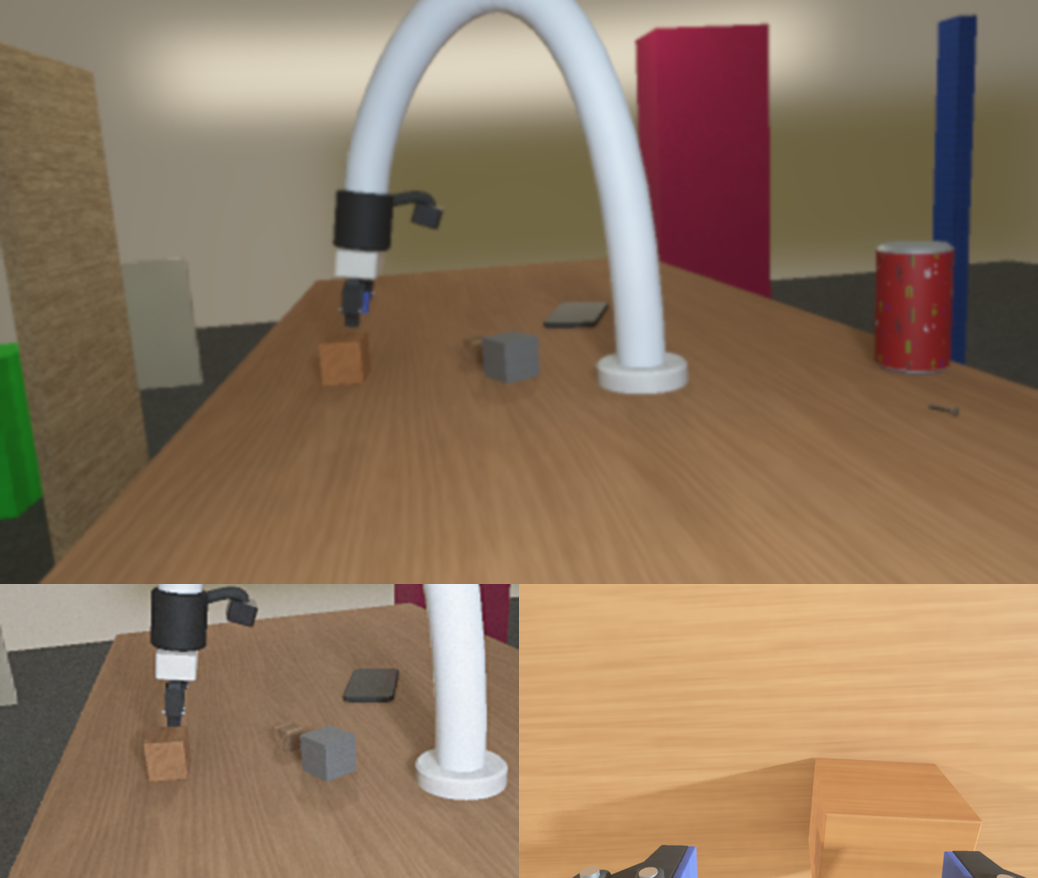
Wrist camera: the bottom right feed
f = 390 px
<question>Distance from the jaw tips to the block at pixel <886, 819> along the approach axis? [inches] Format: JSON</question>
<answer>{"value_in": 0.5}</answer>
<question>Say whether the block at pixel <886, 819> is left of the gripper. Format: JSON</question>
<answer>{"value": false}</answer>
